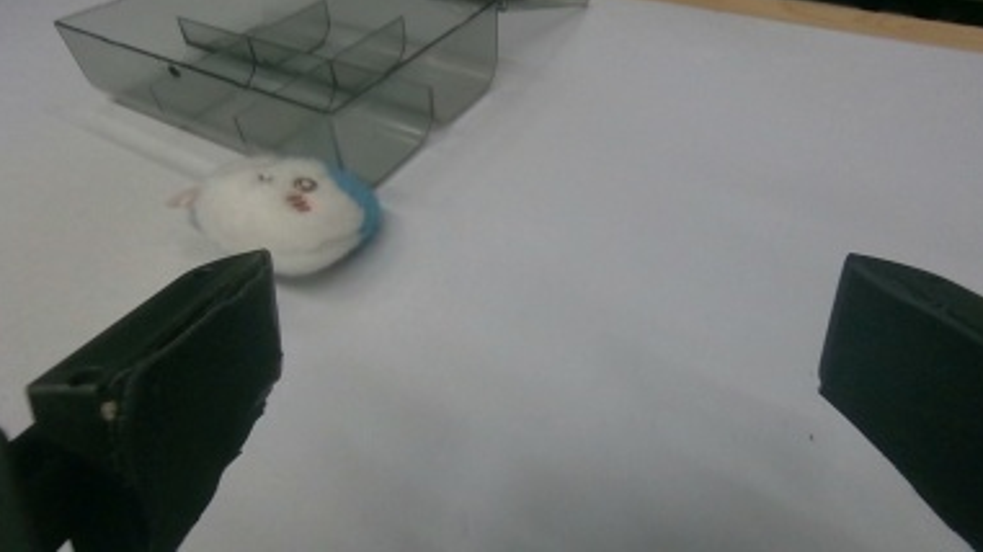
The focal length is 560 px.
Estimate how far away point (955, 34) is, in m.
0.375
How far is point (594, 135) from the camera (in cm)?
27.1
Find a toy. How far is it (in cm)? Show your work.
Position in the image: (282, 215)
Opposite edges: (211, 177), (359, 244)
Size in pixels = sqrt((359 - 211)^2 + (244 - 177)^2) = 162 px
Physical size: about 5.7 cm
Depth = focal length * physical size / size in pixels = 560 * 5.7 / 162 = 19.7 cm
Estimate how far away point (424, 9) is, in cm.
30.4
